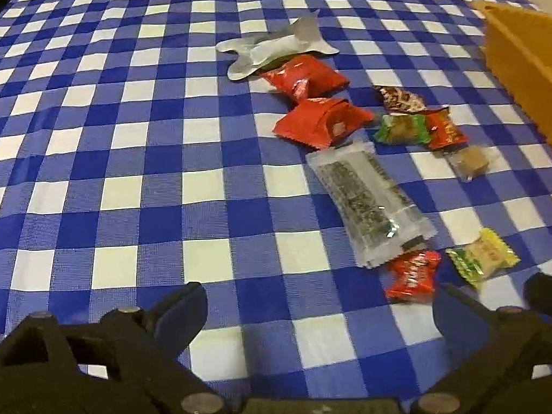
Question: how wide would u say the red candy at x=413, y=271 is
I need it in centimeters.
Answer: 2.4 cm

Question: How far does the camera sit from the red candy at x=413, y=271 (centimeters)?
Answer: 21.3 cm

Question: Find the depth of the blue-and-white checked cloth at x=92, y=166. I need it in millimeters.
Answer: 249 mm

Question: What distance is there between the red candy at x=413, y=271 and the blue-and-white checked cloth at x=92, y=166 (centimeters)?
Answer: 22.1 cm

